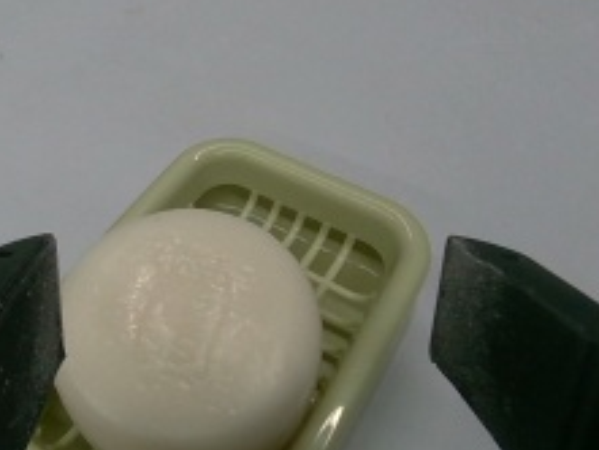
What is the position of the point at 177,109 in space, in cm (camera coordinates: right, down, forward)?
(-5.3, -4.9, 25.0)

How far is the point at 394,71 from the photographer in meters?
0.272

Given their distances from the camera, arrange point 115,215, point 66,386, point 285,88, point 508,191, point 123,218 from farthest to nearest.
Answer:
point 285,88 > point 508,191 > point 115,215 > point 123,218 > point 66,386

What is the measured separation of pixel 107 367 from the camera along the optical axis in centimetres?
12.4

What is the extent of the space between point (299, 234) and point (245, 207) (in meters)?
0.020

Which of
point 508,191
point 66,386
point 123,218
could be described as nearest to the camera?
point 66,386

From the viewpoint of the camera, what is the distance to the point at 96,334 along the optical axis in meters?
0.128

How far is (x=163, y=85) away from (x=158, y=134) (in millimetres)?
30

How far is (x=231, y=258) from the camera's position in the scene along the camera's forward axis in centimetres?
14.2

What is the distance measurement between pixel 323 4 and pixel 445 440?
216 mm

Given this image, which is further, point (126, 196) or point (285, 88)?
point (285, 88)

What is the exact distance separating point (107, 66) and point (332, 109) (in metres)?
0.105

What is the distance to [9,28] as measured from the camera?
0.916 feet

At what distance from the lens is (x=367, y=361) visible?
151mm

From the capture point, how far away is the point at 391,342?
163mm

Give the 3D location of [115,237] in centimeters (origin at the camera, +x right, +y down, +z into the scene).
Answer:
(-4.7, 0.3, 14.5)

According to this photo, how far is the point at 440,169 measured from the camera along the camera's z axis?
0.781 feet

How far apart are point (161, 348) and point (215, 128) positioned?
0.135 metres

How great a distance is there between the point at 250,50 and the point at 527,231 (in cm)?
14.3

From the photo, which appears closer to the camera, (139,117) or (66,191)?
(66,191)

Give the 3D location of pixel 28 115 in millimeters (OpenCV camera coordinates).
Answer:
(-117, -48, 243)

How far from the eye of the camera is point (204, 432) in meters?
0.120
